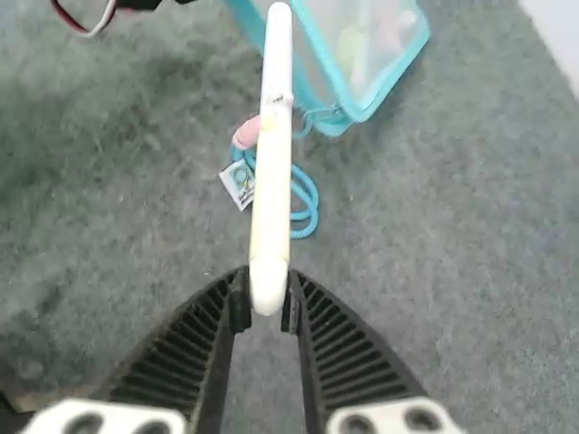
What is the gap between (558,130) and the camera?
0.421 metres

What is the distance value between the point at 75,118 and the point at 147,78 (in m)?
0.055

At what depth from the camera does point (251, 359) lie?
0.891 feet

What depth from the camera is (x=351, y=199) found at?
0.318 metres

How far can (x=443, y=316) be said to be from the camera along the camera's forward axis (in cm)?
32.4

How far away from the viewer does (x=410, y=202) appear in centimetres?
33.5

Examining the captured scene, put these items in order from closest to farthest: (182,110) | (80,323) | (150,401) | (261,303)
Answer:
(150,401) → (261,303) → (80,323) → (182,110)

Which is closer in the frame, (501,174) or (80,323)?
(80,323)

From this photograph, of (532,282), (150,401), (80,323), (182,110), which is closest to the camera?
(150,401)

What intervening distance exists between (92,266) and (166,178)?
2.83 inches

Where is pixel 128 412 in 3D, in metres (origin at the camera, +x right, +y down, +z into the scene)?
(-0.030, 0.035, 0.073)

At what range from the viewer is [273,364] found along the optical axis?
10.84 inches

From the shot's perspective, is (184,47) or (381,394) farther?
(184,47)

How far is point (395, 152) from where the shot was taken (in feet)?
1.124

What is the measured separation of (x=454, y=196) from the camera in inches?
13.90

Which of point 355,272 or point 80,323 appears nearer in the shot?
point 80,323

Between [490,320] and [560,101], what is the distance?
252 millimetres

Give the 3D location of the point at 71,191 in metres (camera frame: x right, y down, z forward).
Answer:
(-0.142, -0.017, 0.257)

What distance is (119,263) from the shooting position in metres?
0.258

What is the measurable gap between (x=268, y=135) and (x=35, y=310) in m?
0.187

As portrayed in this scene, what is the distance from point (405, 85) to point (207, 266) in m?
0.234

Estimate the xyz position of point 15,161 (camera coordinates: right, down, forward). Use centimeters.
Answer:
(-17.3, -3.5, 25.1)

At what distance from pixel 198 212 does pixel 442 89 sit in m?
0.251
